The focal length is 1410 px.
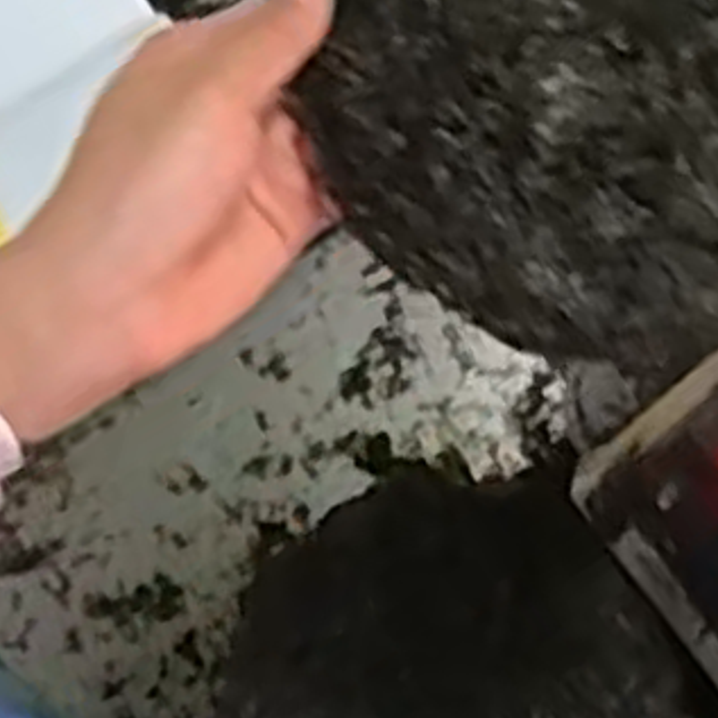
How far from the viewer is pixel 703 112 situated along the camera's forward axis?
0.40m

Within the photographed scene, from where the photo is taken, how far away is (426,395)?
89.2 cm

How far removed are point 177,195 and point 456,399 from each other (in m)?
0.51

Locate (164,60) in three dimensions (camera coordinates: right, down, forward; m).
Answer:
(-0.055, -0.086, 0.411)

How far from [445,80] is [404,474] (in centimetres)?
27.9

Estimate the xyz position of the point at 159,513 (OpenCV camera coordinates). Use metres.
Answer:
(-0.122, 0.095, 0.875)

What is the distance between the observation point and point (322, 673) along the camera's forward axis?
2.063 ft

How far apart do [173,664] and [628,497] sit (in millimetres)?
329

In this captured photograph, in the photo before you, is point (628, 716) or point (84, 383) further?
point (628, 716)

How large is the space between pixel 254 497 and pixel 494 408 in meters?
0.16

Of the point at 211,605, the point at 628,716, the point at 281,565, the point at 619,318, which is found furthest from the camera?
the point at 211,605

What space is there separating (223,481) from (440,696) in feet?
0.98

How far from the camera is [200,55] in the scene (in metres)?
0.41

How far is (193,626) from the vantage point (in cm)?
86.0

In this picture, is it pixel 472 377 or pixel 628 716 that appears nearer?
pixel 628 716

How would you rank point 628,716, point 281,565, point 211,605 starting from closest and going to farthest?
point 628,716 → point 281,565 → point 211,605

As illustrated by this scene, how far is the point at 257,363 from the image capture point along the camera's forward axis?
2.977 feet

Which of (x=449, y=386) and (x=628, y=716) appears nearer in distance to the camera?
(x=628, y=716)

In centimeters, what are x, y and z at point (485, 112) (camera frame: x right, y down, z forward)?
(3.7, -7.2, 41.0)

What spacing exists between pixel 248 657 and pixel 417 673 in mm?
80

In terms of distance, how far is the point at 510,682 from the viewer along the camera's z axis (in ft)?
2.02

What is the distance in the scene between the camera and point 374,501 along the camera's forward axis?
2.140ft

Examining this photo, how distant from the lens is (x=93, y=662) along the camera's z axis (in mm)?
848
